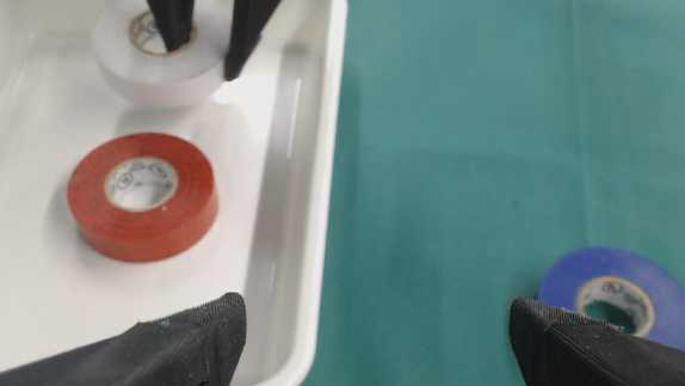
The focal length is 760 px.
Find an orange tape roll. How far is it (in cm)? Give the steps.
Position in the image: (141, 190)
Edge pixels: (70, 208), (213, 187)
Apparent size = sqrt((213 - 70)^2 + (208 - 187)^2) = 145 px
True size ≈ 7.2 cm
Depth = focal length * true size / apparent size = 760 * 7.2 / 145 = 37.7 cm
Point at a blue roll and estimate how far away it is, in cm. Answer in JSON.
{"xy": [618, 277], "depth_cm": 37.9}
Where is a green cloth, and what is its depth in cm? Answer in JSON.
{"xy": [518, 132], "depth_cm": 45.5}
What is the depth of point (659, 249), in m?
0.411
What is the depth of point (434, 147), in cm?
44.5
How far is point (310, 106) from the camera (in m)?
0.434
